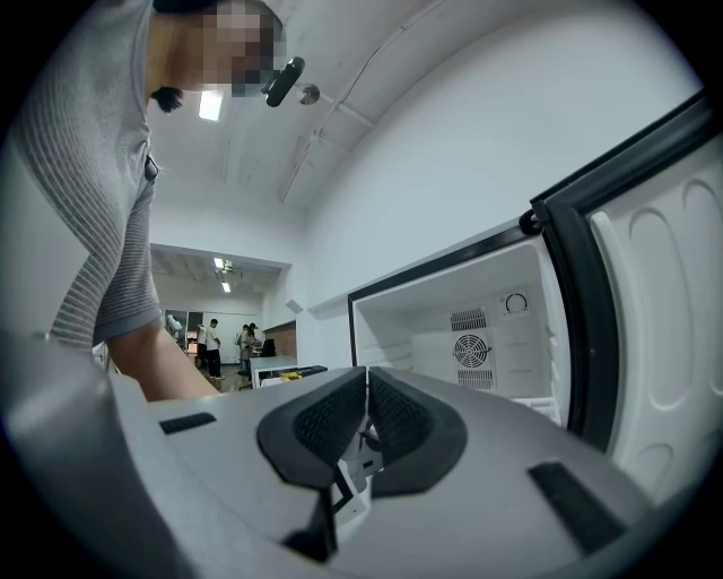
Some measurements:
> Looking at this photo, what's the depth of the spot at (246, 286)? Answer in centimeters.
455.6 cm.
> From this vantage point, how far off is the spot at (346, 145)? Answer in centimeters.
160.3 cm.
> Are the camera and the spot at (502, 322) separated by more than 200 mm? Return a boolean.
True
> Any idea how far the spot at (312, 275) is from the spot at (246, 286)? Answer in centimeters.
382.3 cm.
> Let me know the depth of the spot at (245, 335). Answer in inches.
147.8 in.
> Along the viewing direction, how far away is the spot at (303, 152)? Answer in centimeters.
172.1 cm.
